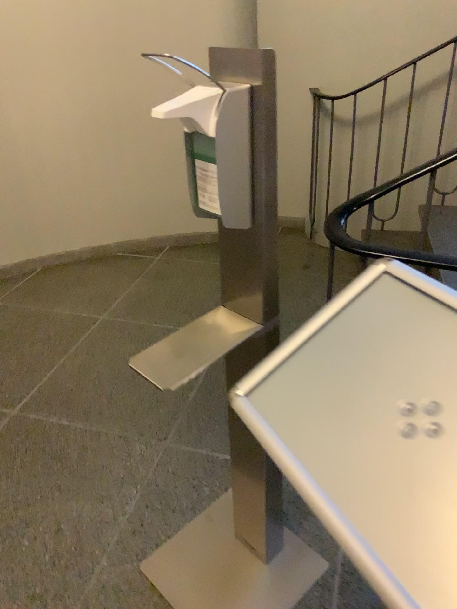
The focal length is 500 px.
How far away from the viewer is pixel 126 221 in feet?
10.8

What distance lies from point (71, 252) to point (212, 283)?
98 cm

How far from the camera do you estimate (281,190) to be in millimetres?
3561

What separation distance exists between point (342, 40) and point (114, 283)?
76.0 inches

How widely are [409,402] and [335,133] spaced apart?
286 centimetres

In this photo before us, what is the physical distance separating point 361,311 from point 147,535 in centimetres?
119

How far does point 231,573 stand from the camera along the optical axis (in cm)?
145

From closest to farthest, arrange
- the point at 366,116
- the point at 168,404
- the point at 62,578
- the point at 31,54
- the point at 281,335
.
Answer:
the point at 62,578 < the point at 281,335 < the point at 168,404 < the point at 31,54 < the point at 366,116

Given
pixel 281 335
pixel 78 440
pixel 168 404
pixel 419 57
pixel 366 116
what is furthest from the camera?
pixel 366 116

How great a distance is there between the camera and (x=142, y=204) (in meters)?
3.25

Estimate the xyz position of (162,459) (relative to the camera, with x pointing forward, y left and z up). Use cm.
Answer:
(182, 24, -58)

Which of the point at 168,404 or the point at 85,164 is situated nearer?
the point at 168,404

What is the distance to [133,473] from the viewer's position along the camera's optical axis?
69.8 inches

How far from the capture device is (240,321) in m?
1.07

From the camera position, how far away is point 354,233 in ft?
10.6

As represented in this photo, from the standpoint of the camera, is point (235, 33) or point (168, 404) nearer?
point (168, 404)

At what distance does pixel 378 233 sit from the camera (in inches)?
125

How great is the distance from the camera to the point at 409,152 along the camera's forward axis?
309cm

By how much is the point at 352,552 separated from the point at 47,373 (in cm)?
199

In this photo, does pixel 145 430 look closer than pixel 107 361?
Yes

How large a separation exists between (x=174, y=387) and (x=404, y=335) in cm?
44

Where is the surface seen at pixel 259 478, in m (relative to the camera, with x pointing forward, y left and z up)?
(1.37, -0.09, -0.49)

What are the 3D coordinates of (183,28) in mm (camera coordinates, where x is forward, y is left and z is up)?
(2797, 245, 1493)
